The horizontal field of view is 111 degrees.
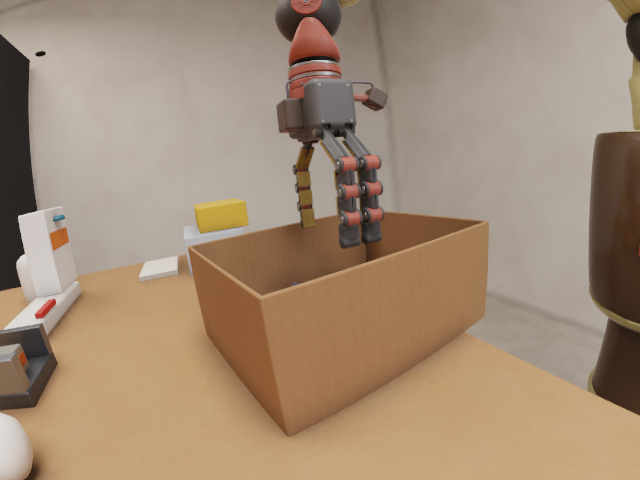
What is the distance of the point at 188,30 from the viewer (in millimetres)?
2008

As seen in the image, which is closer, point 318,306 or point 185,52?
point 318,306

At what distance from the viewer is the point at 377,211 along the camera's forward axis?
32.4 centimetres

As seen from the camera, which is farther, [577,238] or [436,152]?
[436,152]

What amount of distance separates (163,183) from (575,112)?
8.586 ft

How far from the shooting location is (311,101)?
32.3cm

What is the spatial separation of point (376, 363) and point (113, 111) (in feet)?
8.034

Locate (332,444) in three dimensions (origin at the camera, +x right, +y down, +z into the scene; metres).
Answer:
(0.010, 0.163, 0.229)

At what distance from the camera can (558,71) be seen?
1294 millimetres

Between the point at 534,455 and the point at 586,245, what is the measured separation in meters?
1.759

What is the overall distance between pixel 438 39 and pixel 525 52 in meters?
0.768

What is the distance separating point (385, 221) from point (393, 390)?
0.292m

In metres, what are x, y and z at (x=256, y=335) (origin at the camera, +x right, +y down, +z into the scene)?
(-0.047, 0.071, 0.236)

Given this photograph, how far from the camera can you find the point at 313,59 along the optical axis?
330 millimetres

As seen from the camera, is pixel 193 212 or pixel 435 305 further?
pixel 193 212

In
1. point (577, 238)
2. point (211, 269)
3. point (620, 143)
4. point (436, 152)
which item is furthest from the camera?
point (436, 152)

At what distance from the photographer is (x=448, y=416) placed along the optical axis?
23.9 cm

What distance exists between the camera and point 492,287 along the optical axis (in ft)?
6.825

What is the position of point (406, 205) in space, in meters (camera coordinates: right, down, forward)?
(0.763, -0.304, 2.844)

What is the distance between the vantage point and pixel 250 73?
7.437 ft

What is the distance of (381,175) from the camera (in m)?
2.870

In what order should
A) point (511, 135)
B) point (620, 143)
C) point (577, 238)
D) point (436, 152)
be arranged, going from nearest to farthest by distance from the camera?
point (620, 143) < point (577, 238) < point (511, 135) < point (436, 152)

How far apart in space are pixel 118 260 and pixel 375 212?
7.689 feet
